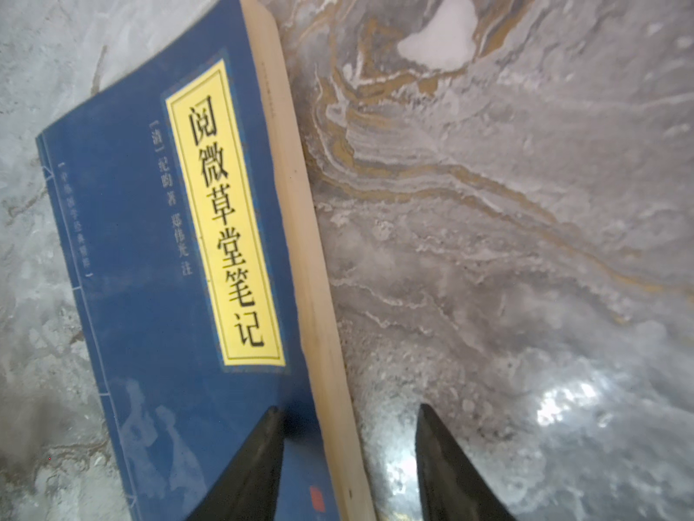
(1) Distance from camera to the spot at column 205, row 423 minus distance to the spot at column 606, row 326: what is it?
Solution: The spot at column 205, row 423 is farther by 43mm.
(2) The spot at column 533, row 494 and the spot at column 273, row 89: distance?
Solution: Approximately 141mm.
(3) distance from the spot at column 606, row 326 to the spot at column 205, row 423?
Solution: 142mm
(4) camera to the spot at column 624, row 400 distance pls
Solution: Depth: 78mm.
